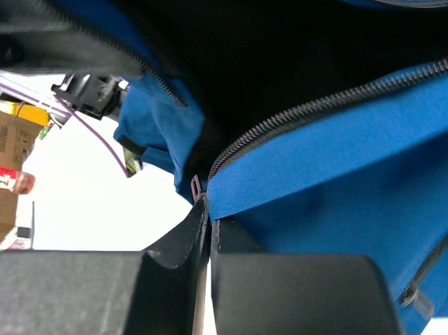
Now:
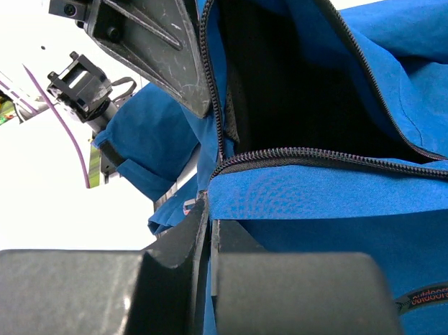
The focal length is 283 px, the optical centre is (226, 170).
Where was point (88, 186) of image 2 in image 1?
[128, 174]
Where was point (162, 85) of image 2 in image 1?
moved
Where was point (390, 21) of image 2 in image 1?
out of view
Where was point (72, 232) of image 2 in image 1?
[125, 221]
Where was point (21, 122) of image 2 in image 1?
[60, 127]
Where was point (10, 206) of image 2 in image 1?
[73, 206]
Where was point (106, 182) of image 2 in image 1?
[141, 168]
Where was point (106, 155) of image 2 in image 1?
[127, 148]
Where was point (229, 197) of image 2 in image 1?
moved
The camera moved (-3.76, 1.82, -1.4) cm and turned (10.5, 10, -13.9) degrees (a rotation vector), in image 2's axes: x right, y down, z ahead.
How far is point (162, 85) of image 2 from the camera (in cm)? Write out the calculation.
Match in image 1: it moved, so can't triangulate
Depth by eye ≈ 15.2 cm
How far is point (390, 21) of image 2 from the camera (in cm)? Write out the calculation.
Match in image 1: out of view, so can't triangulate
Depth by eye ≈ 31.6 cm
